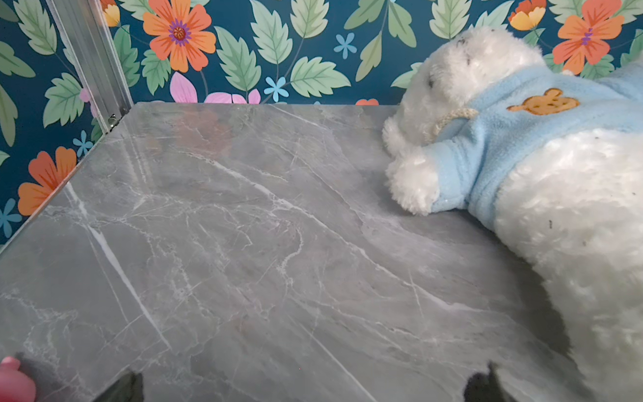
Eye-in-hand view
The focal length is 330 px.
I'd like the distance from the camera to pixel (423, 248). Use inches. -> approx. 10.0 in
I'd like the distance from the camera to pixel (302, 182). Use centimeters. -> approx. 31.3 cm
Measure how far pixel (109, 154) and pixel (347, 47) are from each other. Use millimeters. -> approx. 303 mm
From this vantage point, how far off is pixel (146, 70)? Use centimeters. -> approx. 43.9 cm
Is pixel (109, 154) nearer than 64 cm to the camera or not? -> yep
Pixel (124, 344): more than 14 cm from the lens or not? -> yep
